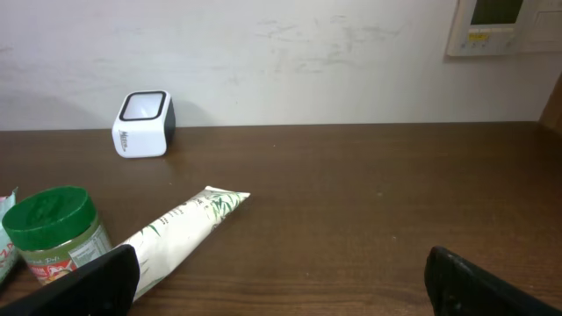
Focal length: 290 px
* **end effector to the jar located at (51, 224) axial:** 12.3 cm
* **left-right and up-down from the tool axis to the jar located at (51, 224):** 19.6 cm left, 8.2 cm down
